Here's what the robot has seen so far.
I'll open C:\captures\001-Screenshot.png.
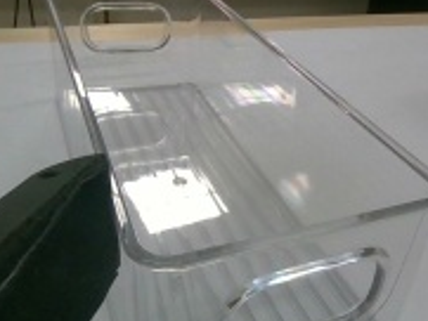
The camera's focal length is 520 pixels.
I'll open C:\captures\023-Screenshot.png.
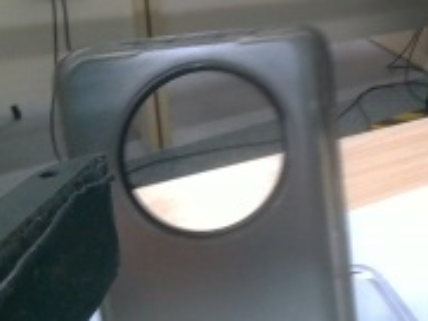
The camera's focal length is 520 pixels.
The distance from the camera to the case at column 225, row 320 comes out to 6.5 in.
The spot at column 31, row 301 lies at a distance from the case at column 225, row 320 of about 4.0 in.
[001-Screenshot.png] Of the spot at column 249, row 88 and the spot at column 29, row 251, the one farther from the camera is the spot at column 249, row 88.
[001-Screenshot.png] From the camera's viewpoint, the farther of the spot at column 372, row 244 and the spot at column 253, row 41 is the spot at column 253, row 41.
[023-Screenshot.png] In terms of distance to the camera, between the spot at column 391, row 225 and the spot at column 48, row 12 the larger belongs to the spot at column 48, row 12.
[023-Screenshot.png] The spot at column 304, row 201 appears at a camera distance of 6.3 in.
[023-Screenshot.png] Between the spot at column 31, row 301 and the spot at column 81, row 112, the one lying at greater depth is the spot at column 81, row 112.
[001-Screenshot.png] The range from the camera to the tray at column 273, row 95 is 10.3 in.
